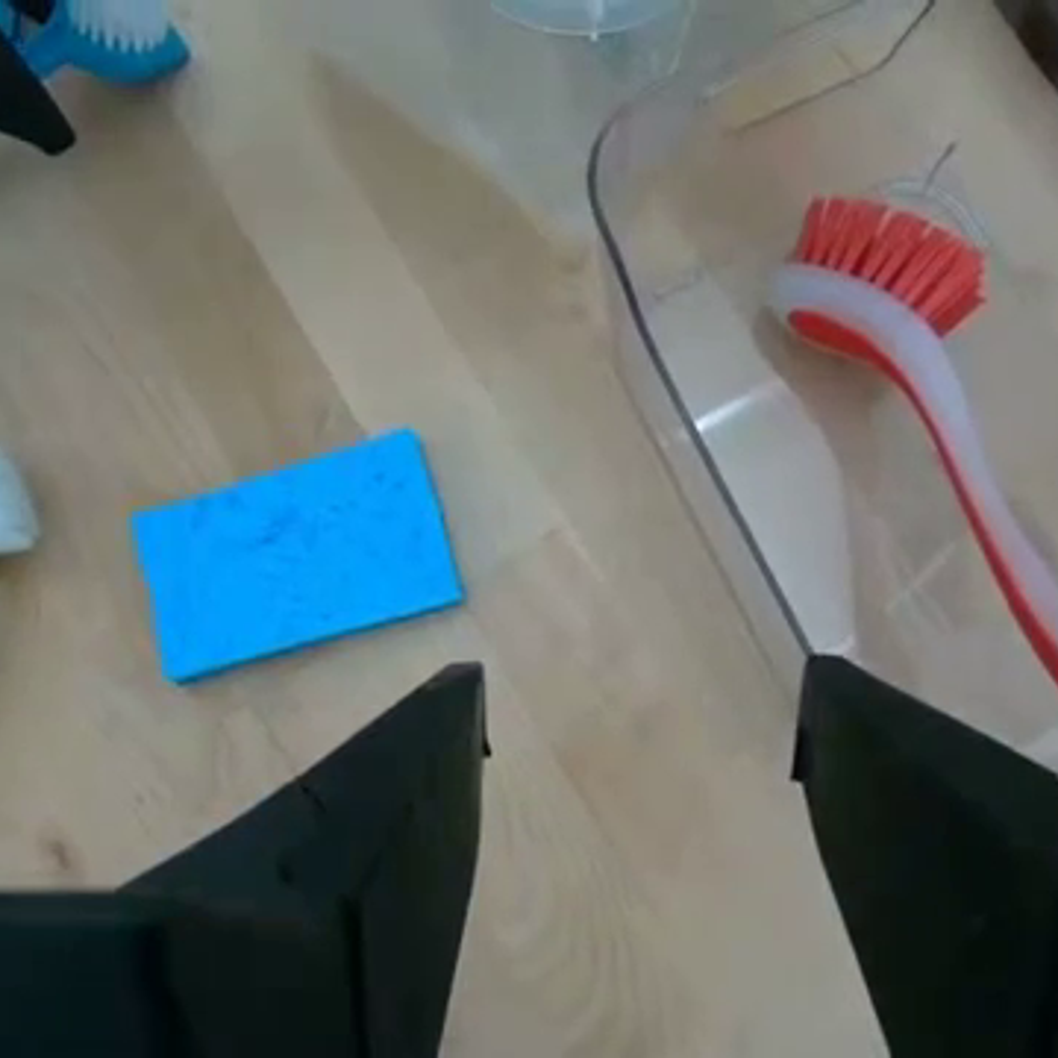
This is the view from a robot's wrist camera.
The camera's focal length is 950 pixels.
If the blue sponge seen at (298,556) slides left in the image, does the sideways gap between it and the blue brush seen at (136,54) get smaller? yes
Swinging the camera left or right: which one points it more away from the blue sponge? right
If the arms must not cross, with one working from the image's left and the other from its right, which object goes to the left arm, the red brush seen at (880,280) or the blue brush seen at (136,54)? the blue brush
Cropping away the lower part of the picture bit by bit, which of the red brush seen at (880,280) or the blue sponge is the last to remain? the red brush
